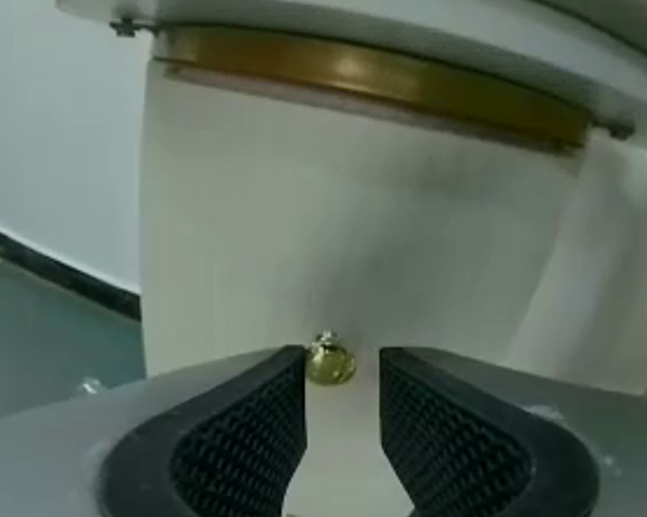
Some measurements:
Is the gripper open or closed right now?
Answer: Open, with a gap between the fingers
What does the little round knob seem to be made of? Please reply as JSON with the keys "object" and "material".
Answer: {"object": "knob", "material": "shiny gold-coloured metal, possibly brass"}
How far does the camera sit from the small brass knob seen at (331, 364)?
Answer: About 15.0 centimetres.
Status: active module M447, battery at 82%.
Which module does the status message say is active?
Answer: Module M447
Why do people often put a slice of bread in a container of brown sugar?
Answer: The bread's moisture helps keep the sugar soft.
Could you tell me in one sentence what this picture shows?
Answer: A gripper with two dark, textured fingers is in front of a pale cabinet-like surface with a small shiny gold-coloured knob and a curved gold-coloured strip above it.
